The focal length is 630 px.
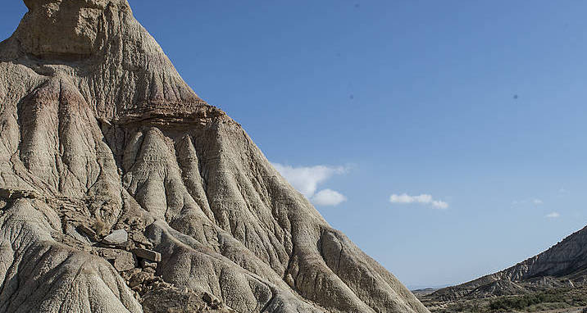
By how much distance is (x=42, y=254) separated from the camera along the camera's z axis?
114 feet

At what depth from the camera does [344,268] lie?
152 feet

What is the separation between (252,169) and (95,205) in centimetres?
1480

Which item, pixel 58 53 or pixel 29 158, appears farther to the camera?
pixel 58 53

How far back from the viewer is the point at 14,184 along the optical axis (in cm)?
4168

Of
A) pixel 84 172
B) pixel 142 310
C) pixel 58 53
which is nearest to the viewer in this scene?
pixel 142 310

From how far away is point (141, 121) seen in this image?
176 ft

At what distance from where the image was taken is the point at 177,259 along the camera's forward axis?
39075 millimetres

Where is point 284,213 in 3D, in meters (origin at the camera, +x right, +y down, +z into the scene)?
(-0.68, 4.58, 50.80)

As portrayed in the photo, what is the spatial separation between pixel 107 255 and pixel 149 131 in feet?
57.5

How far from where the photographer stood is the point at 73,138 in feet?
160

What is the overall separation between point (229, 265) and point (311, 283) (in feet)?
23.3

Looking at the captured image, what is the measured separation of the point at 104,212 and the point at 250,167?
14.6 metres

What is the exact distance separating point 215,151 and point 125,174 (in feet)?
24.7

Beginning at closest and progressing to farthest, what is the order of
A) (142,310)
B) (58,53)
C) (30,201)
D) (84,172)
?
(142,310)
(30,201)
(84,172)
(58,53)

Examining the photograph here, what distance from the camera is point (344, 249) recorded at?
47.9 metres

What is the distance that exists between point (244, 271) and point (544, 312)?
52810 millimetres

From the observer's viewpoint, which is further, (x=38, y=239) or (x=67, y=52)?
(x=67, y=52)

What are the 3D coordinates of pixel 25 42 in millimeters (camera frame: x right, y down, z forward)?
(-23356, -9940, 55851)

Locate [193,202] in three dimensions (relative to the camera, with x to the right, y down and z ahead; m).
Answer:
(-7.49, 3.50, 47.93)

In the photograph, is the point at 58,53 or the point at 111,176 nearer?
the point at 111,176

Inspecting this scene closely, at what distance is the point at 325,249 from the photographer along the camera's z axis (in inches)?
1900

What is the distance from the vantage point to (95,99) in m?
54.9
